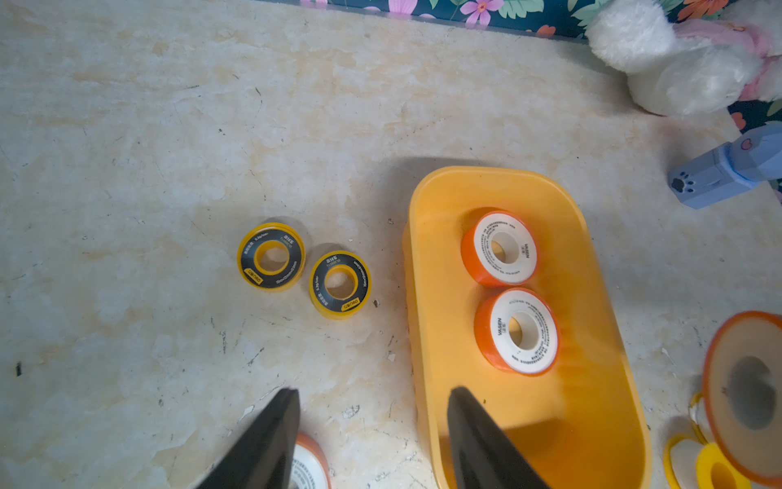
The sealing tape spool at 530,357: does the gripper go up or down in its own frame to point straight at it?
down
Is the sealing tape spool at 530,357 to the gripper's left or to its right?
right
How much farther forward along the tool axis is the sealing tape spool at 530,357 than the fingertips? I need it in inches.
4.1
